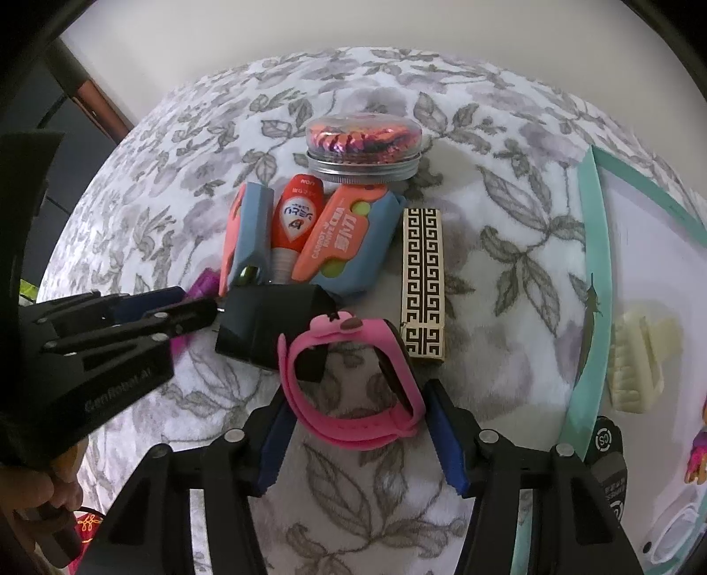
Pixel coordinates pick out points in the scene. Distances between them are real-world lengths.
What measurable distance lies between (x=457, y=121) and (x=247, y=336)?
212 mm

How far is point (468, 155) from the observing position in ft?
0.51

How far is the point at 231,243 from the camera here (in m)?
0.13

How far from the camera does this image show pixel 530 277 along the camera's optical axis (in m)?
0.12

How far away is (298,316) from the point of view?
0.11 m

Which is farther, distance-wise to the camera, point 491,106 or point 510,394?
point 491,106

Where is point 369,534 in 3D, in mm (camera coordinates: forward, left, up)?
(103, -5, -111)

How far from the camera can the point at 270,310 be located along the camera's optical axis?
4.61 inches

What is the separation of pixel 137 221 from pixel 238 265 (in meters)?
0.22

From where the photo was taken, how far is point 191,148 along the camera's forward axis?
233 mm

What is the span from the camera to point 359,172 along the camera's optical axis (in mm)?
129

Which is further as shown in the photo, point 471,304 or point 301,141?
point 301,141

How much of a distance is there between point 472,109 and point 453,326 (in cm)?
18.3

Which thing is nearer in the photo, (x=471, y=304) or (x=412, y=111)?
(x=471, y=304)

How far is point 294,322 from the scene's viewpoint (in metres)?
0.11

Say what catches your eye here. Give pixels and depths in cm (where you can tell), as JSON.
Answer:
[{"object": "cream hair clip", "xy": [636, 362]}, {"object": "pink wristband", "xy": [353, 398], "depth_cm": 12.5}]

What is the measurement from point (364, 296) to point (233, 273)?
0.222 ft

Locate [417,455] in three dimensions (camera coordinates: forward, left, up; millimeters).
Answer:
(112, -27, -67)
